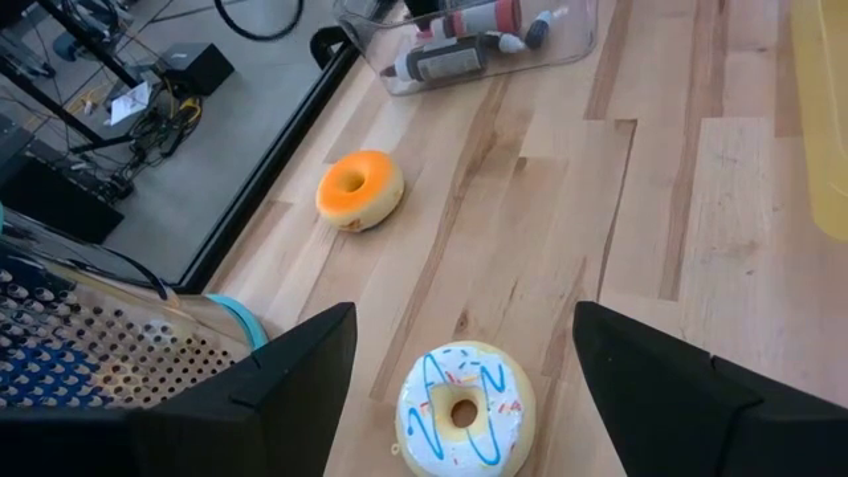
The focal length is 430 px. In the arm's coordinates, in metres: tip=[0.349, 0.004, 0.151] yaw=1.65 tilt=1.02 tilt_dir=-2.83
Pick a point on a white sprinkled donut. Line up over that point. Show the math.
White sprinkled donut: at (465, 407)
Where the gripper would land: (555, 444)
Gap right in the picture ≈ -0.047 m
Gap up in the picture ≈ 0.022 m
Picture right, in the arm's axes = (cos(yaw), sin(yaw)) = (cos(1.65), sin(1.65)) = (-0.079, 0.997)
Picture up, in the arm's axes = (-sin(yaw), cos(yaw)) = (-0.997, -0.079)
Move = gap right × picture right + gap up × picture up = -0.047 × (-0.079, 0.997) + 0.022 × (-0.997, -0.079) = (-0.018, -0.049) m
Target = tip + move = (0.349, 0.004) + (-0.018, -0.049) = (0.331, -0.045) m
Length of the move = √((-0.018)² + (-0.049)²) = 0.052 m
Lined up before the move (within 0.02 m)? 0.052 ≥ 0.02, so no
